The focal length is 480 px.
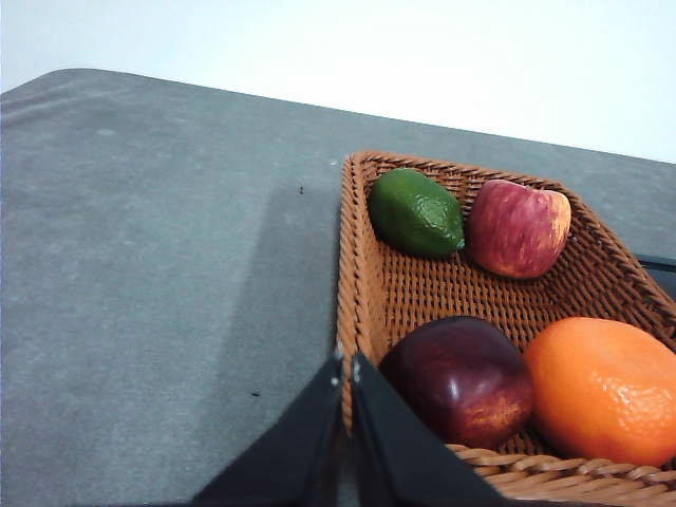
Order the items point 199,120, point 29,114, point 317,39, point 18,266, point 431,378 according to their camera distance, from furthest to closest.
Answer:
point 317,39 → point 199,120 → point 29,114 → point 18,266 → point 431,378

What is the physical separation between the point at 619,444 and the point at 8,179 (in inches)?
17.82

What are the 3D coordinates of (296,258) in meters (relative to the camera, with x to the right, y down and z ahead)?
(-0.042, 0.004, 0.366)

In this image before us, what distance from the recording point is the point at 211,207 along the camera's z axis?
1.340 ft

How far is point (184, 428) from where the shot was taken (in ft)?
0.756

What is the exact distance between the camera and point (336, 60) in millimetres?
664

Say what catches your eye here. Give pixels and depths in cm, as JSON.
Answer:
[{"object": "basket", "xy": [364, 275], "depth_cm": 25.3}]

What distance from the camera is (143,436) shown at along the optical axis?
0.223m

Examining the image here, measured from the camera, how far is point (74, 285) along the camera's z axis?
299 mm

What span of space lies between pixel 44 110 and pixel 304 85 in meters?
0.323

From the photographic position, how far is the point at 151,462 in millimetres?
214

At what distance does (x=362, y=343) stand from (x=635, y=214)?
0.484 m

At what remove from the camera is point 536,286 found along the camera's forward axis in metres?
0.370

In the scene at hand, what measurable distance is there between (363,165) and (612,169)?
0.466 m

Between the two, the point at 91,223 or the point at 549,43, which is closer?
the point at 91,223

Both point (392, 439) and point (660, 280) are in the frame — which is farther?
point (660, 280)

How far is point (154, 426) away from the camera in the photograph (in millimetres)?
229

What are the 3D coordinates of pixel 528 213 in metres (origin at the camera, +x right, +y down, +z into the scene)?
(0.122, -0.027, 0.331)
